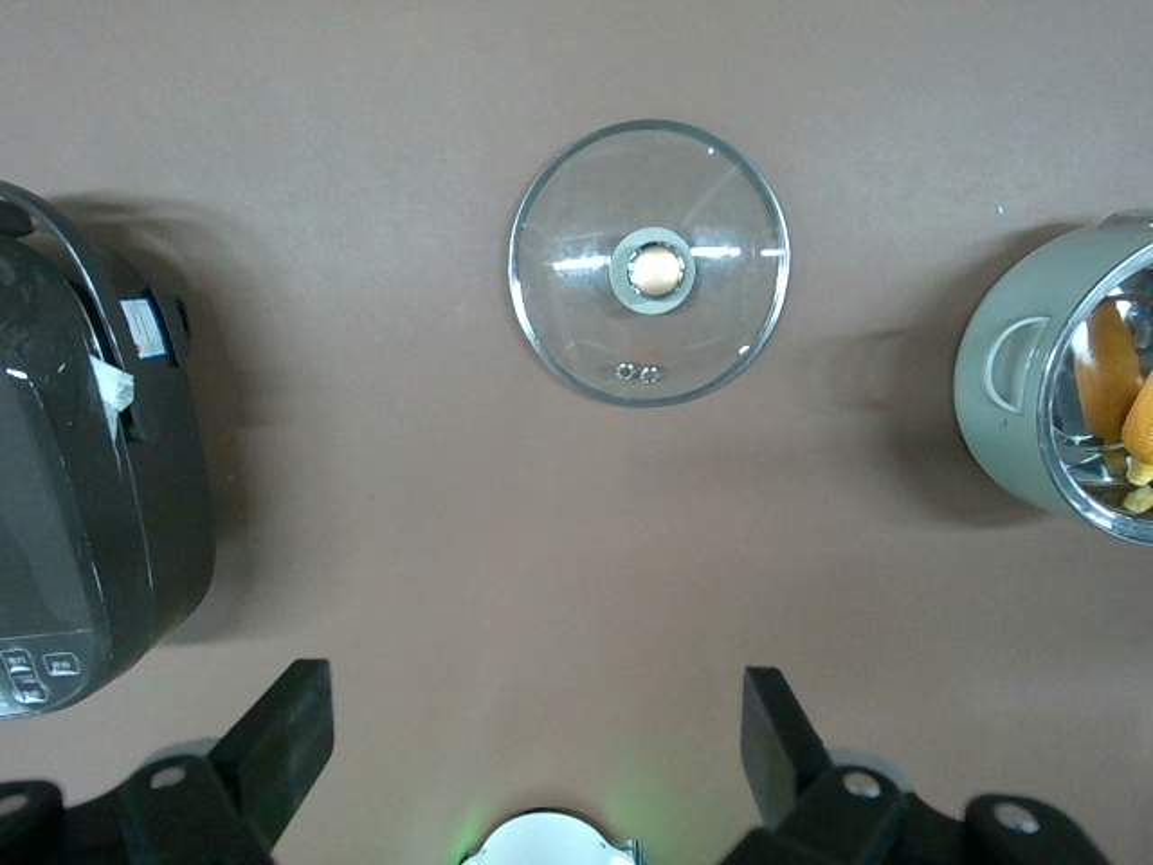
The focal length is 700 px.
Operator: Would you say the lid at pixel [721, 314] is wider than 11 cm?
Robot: Yes.
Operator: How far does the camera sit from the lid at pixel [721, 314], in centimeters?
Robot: About 61 cm.
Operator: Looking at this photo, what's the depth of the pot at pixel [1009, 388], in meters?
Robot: About 0.52 m.
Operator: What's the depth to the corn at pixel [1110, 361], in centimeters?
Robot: About 53 cm.
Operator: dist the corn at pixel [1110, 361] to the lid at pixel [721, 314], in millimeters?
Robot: About 298 mm.
